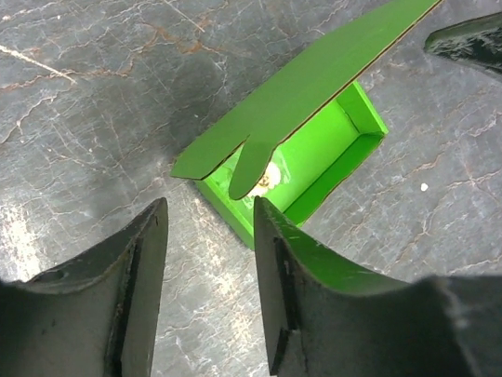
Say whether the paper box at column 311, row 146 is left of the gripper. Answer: No.
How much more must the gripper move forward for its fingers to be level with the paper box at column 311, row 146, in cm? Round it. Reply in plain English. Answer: The paper box at column 311, row 146 is 9 centimeters ahead.
